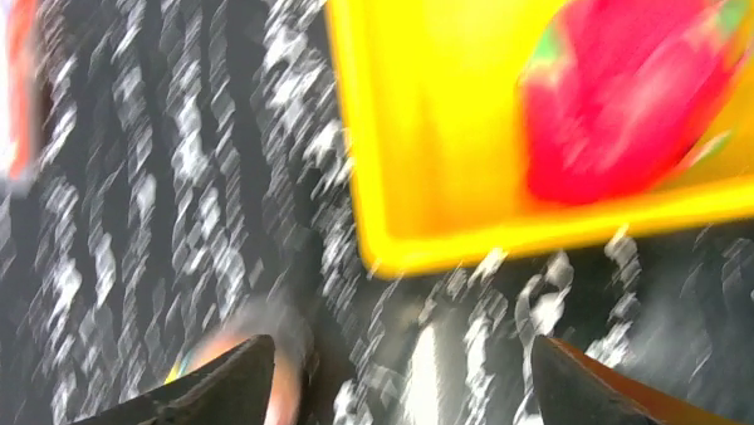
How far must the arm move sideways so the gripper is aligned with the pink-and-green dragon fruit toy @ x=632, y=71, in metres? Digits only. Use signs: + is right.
+0.096
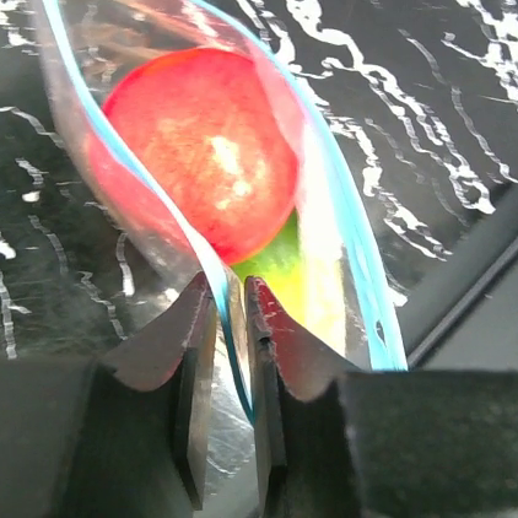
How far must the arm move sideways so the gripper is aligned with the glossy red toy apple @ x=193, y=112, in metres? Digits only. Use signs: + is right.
-0.014
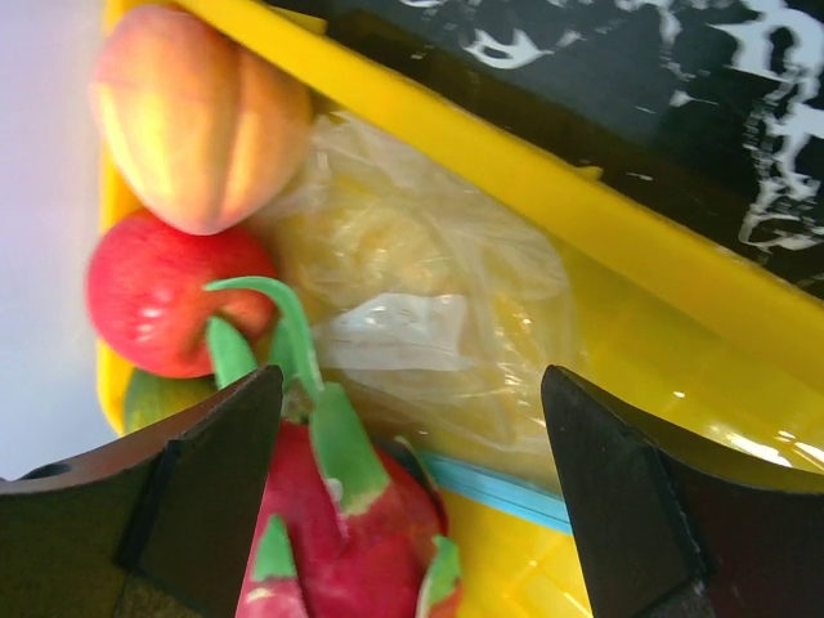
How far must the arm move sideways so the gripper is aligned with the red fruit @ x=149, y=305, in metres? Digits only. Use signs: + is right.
-0.107
